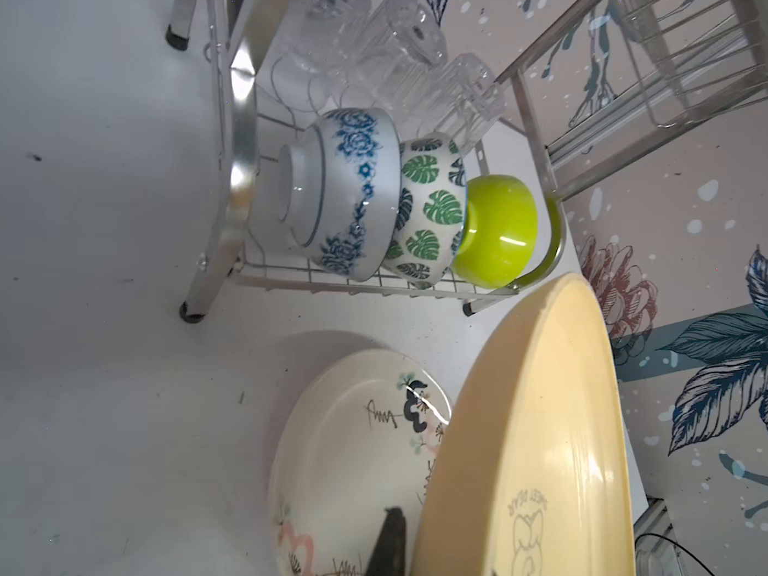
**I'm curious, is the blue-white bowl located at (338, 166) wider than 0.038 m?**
yes

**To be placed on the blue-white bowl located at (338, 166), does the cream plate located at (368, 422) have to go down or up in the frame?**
up

